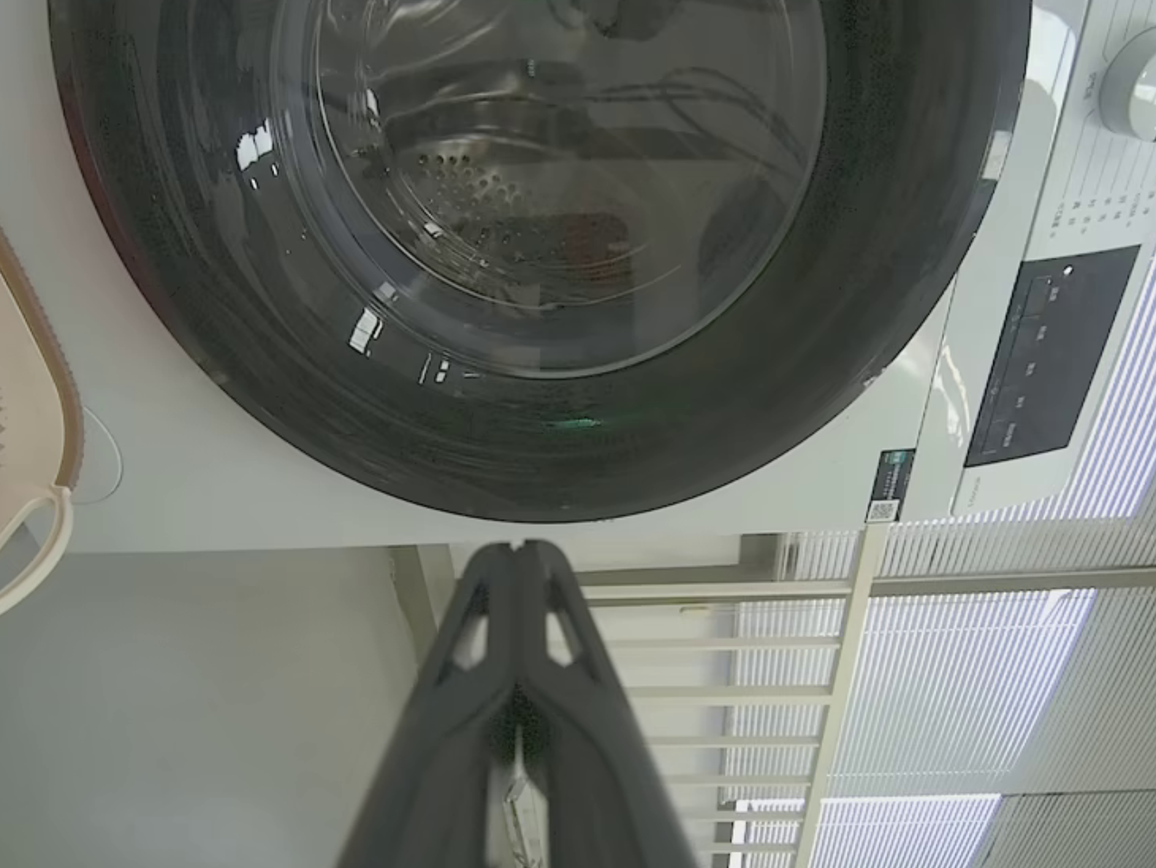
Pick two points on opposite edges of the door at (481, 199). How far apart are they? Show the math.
Actual span ~ 48.7 cm
Edge pixels: (92, 199), (987, 199)
Span in pixels = 987 - 92 = 895 px
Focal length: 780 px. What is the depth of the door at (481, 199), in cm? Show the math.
Depth = focal length * actual span / span in pixels = 780 * 48.7 / 895 = 42.4 cm
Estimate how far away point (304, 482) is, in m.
0.591
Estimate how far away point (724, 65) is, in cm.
44.0
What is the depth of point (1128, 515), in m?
1.636
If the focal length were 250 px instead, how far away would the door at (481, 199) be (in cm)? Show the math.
Depth = focal length * actual span / span in pixels = 250 * 48.7 / 895 = 13.6 cm
